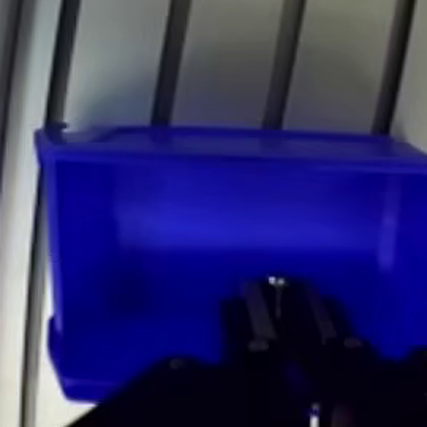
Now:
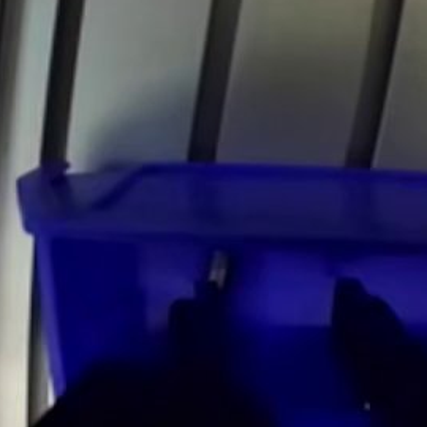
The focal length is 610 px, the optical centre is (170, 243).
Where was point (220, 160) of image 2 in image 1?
[174, 124]
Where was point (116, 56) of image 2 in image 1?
[100, 51]
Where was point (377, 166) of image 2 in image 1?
[286, 128]
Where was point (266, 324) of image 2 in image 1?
[207, 245]
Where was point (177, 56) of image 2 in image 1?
[144, 51]
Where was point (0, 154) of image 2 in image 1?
[14, 121]
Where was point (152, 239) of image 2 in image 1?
[130, 158]
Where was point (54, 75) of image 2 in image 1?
[55, 64]
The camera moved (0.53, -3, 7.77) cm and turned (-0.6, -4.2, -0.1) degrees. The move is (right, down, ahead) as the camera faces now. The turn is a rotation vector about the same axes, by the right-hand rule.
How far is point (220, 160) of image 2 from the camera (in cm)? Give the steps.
Match in image 1: (174, 124)
Lens distortion: small
With the camera's turn undone = (174, 124) rotated by (0.6, 4.2, 0.1) degrees = (219, 117)
Disparity in y = 117 - 160 = -43 px
Pixels from centre = 117 - 243 = -126 px
Depth = (focal length * move down - pixels from centre * move ahead) / disparity = (610 * (-3) - (-126) * 7.77) / (-43) = (-1830 - (-979.02)) / (-43) = -850.98 / (-43) = 19.8 cm
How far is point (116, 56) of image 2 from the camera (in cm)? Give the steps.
Match in image 1: (100, 51)
Lens distortion: too large to triangulate
Depth by eye ~ 18.7 cm
